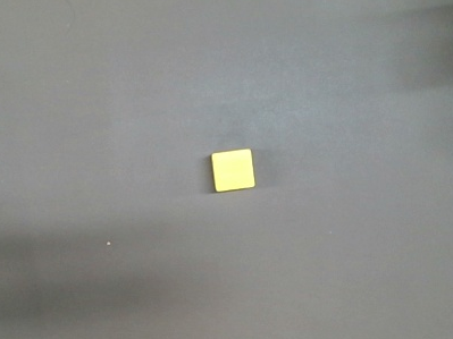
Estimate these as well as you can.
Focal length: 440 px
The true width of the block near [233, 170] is 0.054 m.
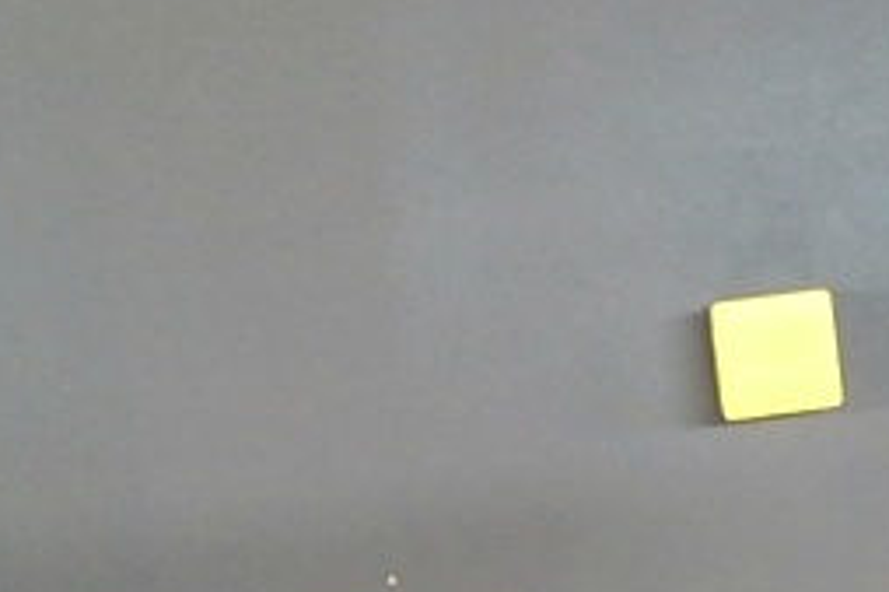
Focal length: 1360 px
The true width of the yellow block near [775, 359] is 0.056 m.
